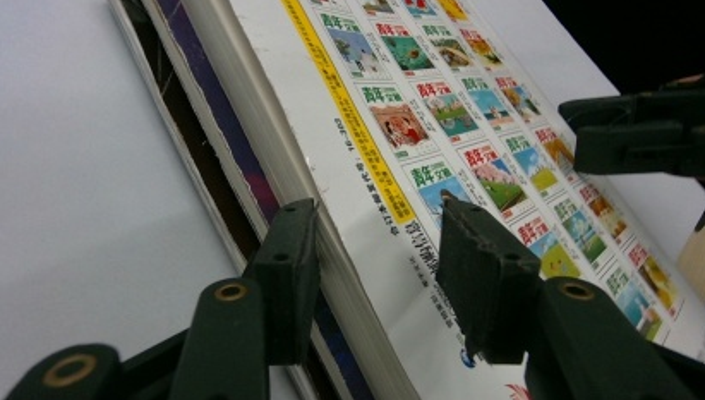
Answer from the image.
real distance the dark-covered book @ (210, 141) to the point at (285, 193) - 1.7 in
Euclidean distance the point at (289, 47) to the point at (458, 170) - 3.6 in
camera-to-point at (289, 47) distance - 5.8 in
